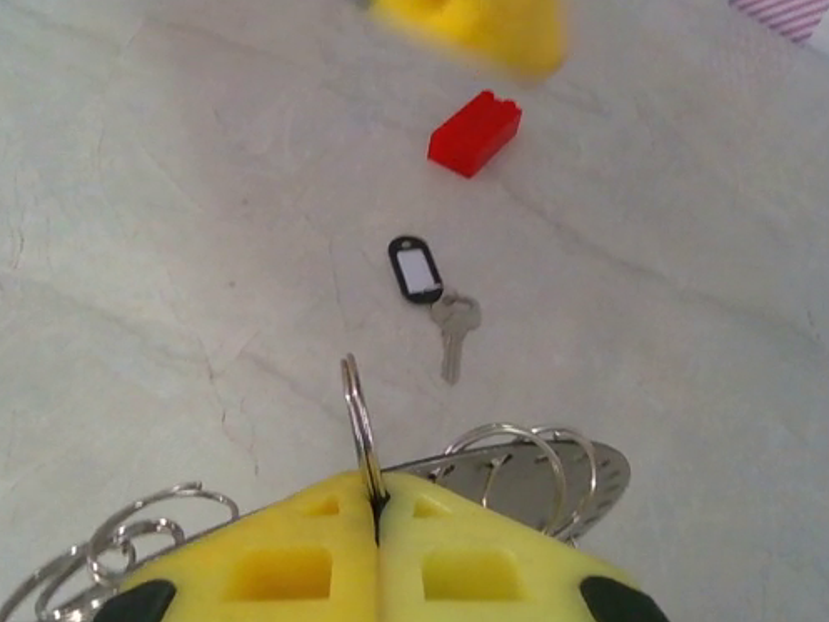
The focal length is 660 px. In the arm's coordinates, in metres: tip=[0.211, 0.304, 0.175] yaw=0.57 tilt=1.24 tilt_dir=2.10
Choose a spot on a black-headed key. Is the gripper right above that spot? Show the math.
Black-headed key: pixel (426, 287)
Where the gripper would land: below the image
Error right in the image ≈ 0.045 m
Error up in the image ≈ 0.186 m
Image right, in the arm's axes = (cos(yaw), sin(yaw)) = (cos(0.57), sin(0.57)) = (0.842, 0.540)
Image up, in the arm's axes = (-sin(yaw), cos(yaw)) = (-0.540, 0.842)
Move = error right × image right + error up × image up = 0.045 × (0.842, 0.540) + 0.186 × (-0.540, 0.842) = (-0.063, 0.181) m
Target = tip + move = (0.211, 0.304) + (-0.063, 0.181) = (0.148, 0.485) m
Distance to move = √((-0.063)² + 0.181²) = 0.192 m
Lined up (within 0.02 m)? 0.192 ≥ 0.02, so no
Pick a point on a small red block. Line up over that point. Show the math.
Small red block: pixel (474, 135)
Where the gripper would land: below the image
Error right in the image ≈ 0.079 m
Error up in the image ≈ 0.296 m
Image right, in the arm's axes = (cos(yaw), sin(yaw)) = (cos(0.57), sin(0.57)) = (0.842, 0.540)
Image up, in the arm's axes = (-sin(yaw), cos(yaw)) = (-0.540, 0.842)
Move = error right × image right + error up × image up = 0.079 × (0.842, 0.540) + 0.296 × (-0.540, 0.842) = (-0.093, 0.292) m
Target = tip + move = (0.211, 0.304) + (-0.093, 0.292) = (0.118, 0.596) m
Distance to move = √((-0.093)² + 0.292²) = 0.306 m
Lined up before moving (within 0.02 m)? 0.306 ≥ 0.02, so no
